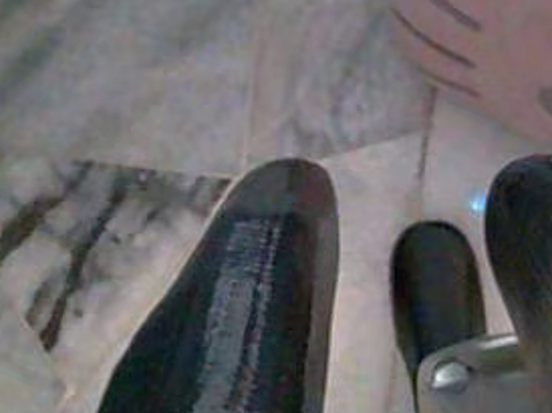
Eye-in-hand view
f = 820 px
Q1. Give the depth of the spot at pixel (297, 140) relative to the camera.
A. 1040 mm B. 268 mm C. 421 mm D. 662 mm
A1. D

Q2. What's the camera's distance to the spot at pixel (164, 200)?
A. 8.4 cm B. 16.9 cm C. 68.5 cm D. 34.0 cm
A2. C

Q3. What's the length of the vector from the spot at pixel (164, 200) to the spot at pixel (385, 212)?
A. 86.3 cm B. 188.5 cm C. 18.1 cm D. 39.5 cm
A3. C

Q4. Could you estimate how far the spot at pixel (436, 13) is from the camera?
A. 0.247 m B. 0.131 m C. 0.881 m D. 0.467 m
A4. D

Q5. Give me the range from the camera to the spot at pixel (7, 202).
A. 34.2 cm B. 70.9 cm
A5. B

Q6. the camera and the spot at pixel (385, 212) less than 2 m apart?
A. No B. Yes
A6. B

